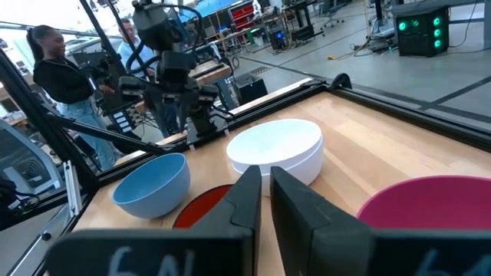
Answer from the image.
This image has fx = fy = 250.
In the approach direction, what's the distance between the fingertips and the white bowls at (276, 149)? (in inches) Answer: 13.4 inches ahead.
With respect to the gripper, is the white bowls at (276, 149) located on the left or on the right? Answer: That's right.
